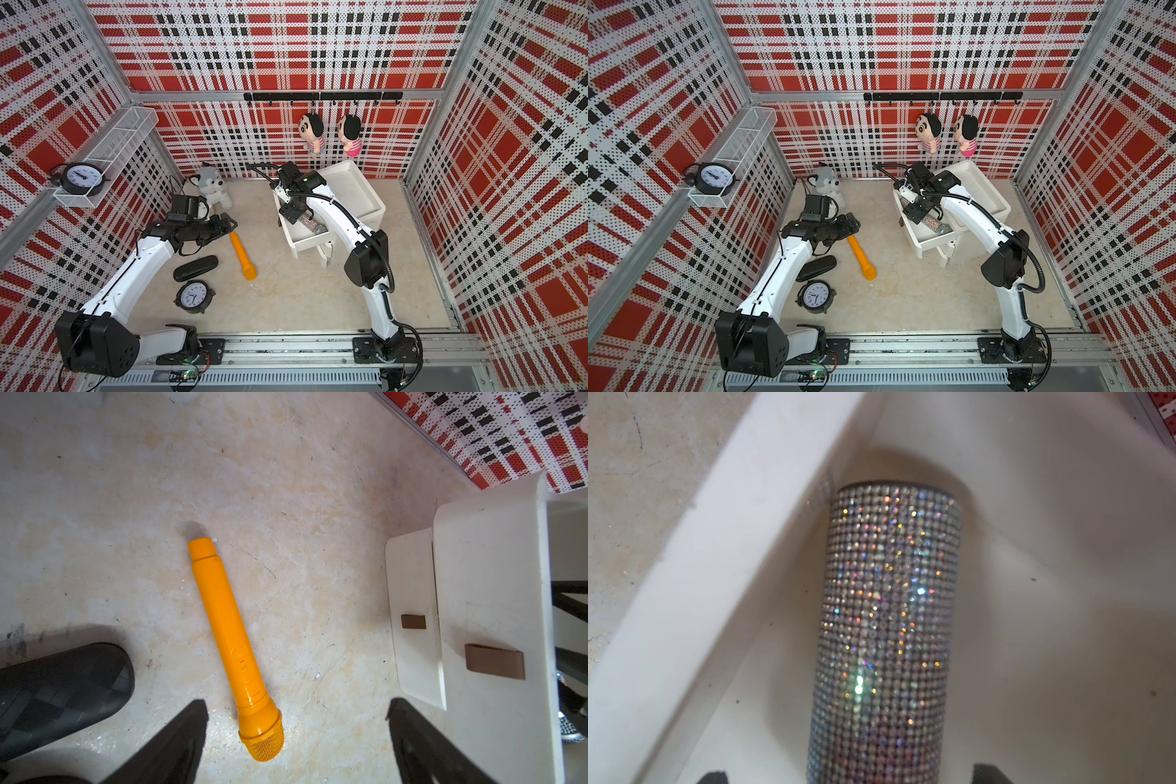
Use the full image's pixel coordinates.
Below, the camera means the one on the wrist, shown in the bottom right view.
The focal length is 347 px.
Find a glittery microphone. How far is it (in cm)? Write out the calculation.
Pixel: (885, 631)
Opposite edges: (813, 696), (944, 708)
Size in the image = sqrt((944 - 813)**2 + (708 - 696)**2) = 132 px
Physical size ~ 3.9 cm
Depth = focal length * physical size / size in the image = 347 * 3.9 / 132 = 10.3 cm
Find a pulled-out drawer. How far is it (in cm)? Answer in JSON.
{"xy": [680, 619], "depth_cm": 6.1}
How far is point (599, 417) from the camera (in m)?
0.247
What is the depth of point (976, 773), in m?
0.094
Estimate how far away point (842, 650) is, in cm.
9.9
